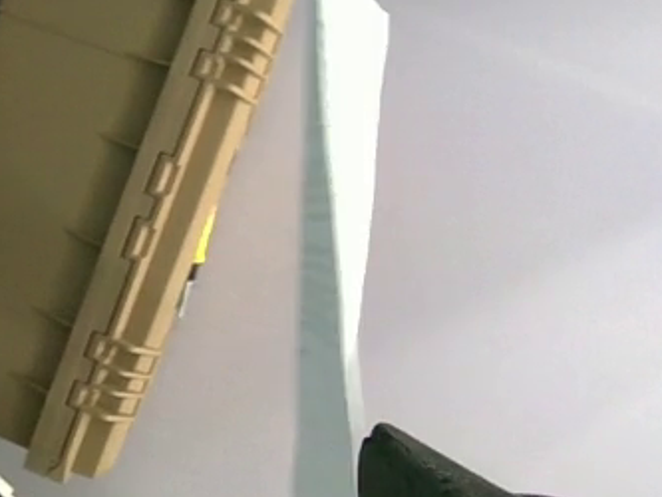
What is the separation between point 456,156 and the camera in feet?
2.95

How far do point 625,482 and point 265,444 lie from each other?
35.4 cm

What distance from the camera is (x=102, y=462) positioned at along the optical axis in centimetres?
63.9

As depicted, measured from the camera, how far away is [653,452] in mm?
913

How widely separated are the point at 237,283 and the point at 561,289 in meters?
0.32

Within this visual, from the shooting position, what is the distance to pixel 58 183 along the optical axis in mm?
626

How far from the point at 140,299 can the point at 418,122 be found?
0.38 meters

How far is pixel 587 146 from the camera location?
911 millimetres

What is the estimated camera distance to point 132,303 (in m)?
0.62

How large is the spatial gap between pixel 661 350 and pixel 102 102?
1.964ft

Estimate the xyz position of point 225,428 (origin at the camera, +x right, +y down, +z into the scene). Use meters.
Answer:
(-0.109, 0.184, 0.873)

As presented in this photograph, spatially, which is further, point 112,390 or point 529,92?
point 529,92

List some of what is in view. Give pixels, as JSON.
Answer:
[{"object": "sheet", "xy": [329, 323]}]

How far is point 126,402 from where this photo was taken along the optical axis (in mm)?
640

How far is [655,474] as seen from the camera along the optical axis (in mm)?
913

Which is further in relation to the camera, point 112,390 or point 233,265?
point 233,265

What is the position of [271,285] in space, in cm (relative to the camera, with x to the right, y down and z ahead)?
(-6.3, 3.7, 87.7)

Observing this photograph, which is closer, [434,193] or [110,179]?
[110,179]
